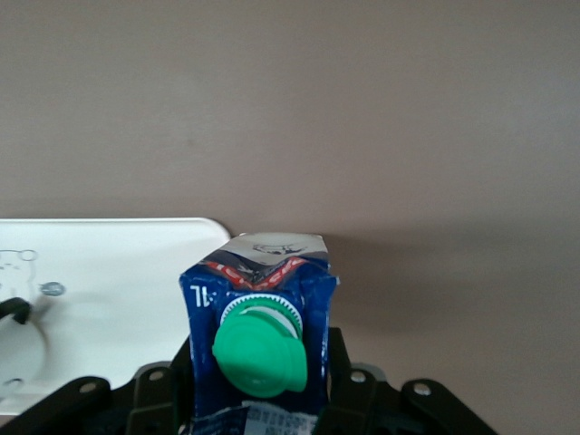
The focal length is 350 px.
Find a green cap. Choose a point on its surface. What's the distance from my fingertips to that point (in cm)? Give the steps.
Where the fingertips would meet: pixel (269, 346), depth ~ 16.4 cm
Green cap: pixel (258, 348), depth ~ 12.0 cm
Ahead = object depth - fingertip depth = 12.0 - 16.4 = -4.4 cm
Right of the fingertips ~ -0.1 cm
Down from the fingertips ~ -1.5 cm
Total distance = sqrt(ahead**2 + right**2 + down**2) = sqrt((-4.4)**2 + (-0.1)**2 + (-1.5)**2) = 4.6 cm
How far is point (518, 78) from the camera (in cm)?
33.3
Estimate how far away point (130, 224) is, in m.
0.364
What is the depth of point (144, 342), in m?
0.381
